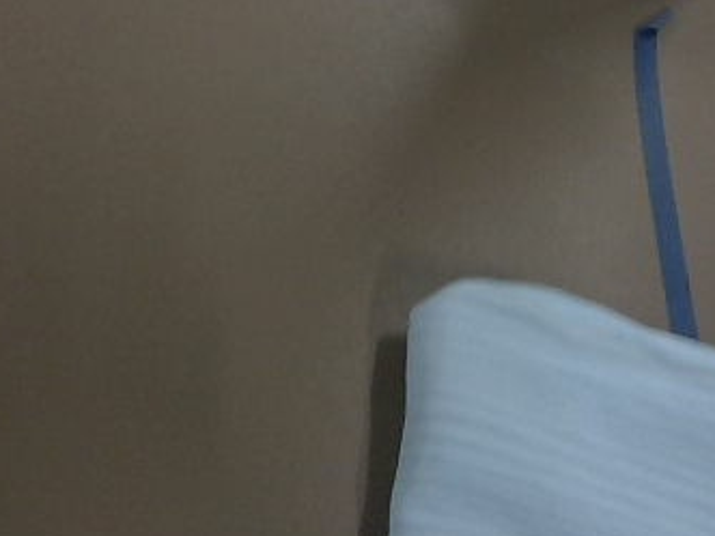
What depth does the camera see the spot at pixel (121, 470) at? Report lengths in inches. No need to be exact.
11 in
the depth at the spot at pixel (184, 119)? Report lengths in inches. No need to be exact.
12 in
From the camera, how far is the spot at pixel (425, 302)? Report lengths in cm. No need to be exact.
31 cm
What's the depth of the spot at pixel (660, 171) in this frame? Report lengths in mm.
361 mm
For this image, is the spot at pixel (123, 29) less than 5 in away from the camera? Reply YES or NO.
NO
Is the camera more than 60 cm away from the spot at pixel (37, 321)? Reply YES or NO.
NO
